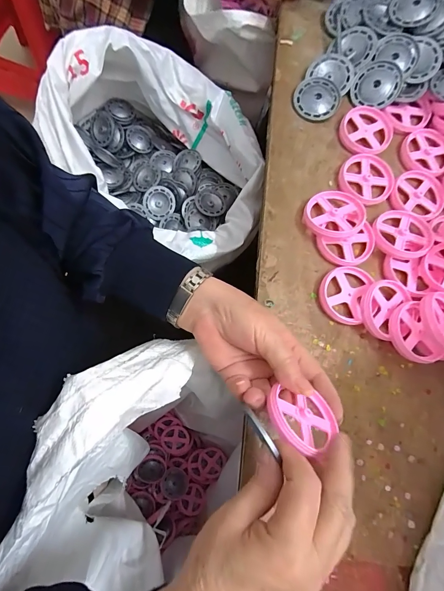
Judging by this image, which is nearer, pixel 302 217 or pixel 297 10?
pixel 302 217

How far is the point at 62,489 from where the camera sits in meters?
0.250

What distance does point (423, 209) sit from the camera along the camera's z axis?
1.391 ft

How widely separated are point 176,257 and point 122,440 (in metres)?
0.201

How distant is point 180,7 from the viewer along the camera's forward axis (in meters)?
0.642

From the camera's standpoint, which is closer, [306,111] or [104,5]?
[306,111]

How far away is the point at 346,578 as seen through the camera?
11.12 inches

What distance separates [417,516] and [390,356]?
158 millimetres

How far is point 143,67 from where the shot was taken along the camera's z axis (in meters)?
0.541

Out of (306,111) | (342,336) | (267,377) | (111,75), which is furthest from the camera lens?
(111,75)

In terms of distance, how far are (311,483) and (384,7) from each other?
576 millimetres

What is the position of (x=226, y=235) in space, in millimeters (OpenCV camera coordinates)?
(1, -84, 470)

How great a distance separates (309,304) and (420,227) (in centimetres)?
16.9

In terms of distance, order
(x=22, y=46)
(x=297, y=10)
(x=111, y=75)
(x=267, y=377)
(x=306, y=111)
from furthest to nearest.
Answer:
(x=22, y=46)
(x=111, y=75)
(x=297, y=10)
(x=306, y=111)
(x=267, y=377)

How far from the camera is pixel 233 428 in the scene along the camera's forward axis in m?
0.628

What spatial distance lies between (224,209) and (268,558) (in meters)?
0.519

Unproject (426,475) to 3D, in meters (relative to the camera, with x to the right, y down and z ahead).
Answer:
(0.204, 0.186, 0.326)

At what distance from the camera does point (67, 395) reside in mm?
243

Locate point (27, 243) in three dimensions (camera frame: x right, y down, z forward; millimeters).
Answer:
(-162, -42, 243)

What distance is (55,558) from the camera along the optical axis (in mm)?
288

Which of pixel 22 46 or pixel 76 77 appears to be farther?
pixel 22 46

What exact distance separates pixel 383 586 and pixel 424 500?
89 mm

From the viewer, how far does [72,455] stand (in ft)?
0.725
